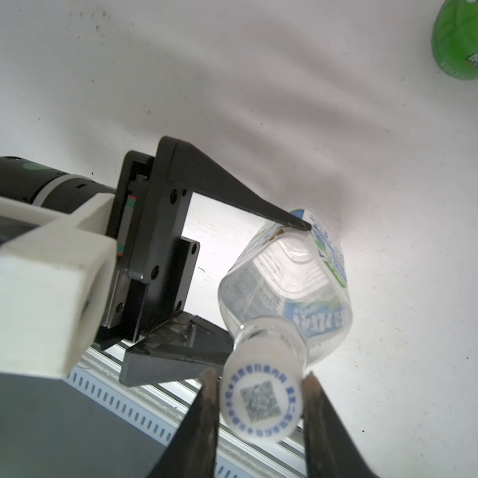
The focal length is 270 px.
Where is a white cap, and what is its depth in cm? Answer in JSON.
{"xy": [260, 392], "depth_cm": 8.3}
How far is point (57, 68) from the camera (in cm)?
29.9
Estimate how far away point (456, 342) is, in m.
0.279
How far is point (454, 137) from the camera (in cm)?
23.7
